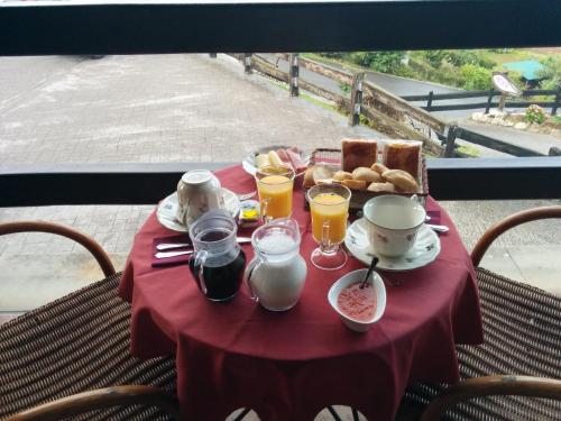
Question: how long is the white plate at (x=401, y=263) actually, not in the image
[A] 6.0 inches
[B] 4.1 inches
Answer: A

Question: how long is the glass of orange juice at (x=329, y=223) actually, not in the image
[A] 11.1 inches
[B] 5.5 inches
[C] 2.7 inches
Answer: B

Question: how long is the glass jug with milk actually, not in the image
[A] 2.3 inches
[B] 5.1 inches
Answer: B

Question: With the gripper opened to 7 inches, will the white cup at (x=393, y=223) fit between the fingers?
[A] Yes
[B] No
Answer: A

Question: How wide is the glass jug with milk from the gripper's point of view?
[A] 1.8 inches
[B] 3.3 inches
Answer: B

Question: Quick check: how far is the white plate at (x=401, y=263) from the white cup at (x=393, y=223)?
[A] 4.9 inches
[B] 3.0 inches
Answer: B

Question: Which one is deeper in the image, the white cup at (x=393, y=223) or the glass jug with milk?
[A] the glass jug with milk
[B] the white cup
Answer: B

